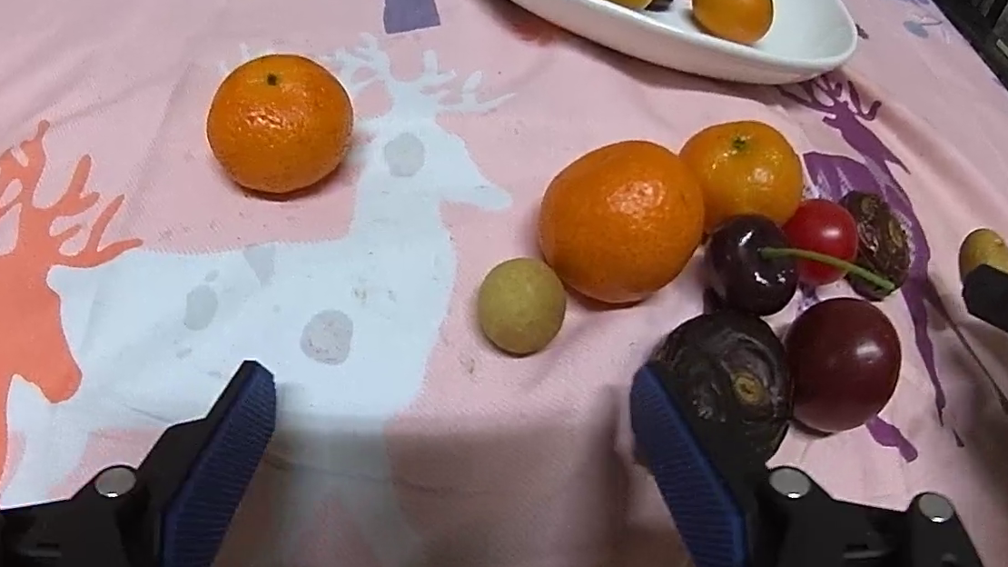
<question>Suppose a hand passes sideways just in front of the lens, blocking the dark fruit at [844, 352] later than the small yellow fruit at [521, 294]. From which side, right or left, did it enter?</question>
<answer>left</answer>
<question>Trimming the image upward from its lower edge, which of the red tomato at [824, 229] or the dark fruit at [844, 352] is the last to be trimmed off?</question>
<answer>the red tomato</answer>
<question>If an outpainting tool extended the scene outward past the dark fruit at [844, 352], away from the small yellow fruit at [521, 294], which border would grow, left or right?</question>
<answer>right</answer>
